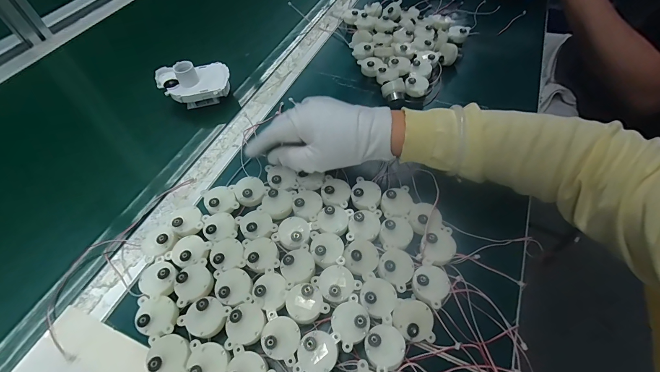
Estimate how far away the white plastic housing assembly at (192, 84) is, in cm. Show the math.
Endpoints: (156, 84), (230, 85)
True span ≈ 10.8 cm
Span in the image = √((230 − 156)² + (85 − 84)²) = 74 px
Focal length ≈ 310 px
Distance from the camera = focal length × true span / span in the image = 310 × 10.8 / 74 = 45.2 cm
